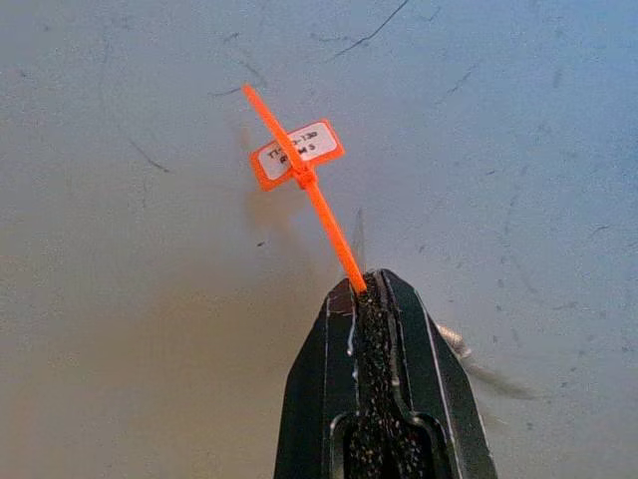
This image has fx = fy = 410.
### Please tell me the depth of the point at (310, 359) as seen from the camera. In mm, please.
about 75 mm

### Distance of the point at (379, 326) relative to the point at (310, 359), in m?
about 0.015 m

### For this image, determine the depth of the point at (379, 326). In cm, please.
about 8.0 cm

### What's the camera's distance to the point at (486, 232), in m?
about 0.129 m

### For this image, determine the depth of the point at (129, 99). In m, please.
about 0.127 m

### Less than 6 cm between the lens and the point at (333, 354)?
nope

